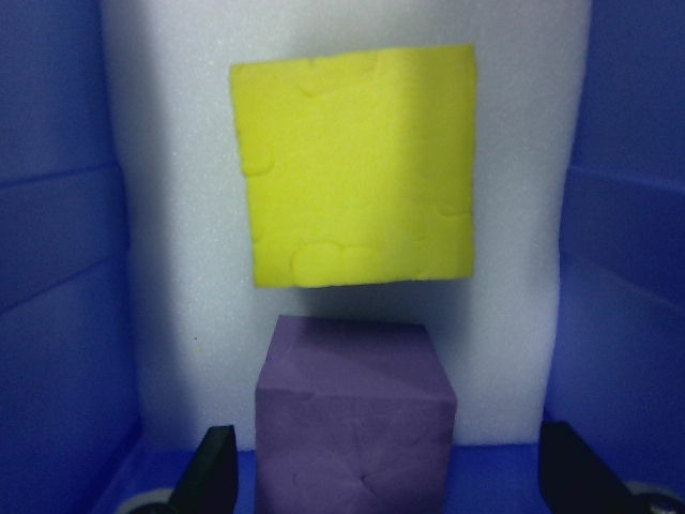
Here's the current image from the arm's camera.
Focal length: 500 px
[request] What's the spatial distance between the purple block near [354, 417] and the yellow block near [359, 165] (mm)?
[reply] Roughly 74 millimetres.
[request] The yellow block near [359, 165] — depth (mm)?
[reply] Roughly 126 millimetres.
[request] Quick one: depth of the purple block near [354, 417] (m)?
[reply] Roughly 0.147 metres.
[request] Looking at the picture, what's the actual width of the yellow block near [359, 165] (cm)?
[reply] Roughly 5.9 centimetres.
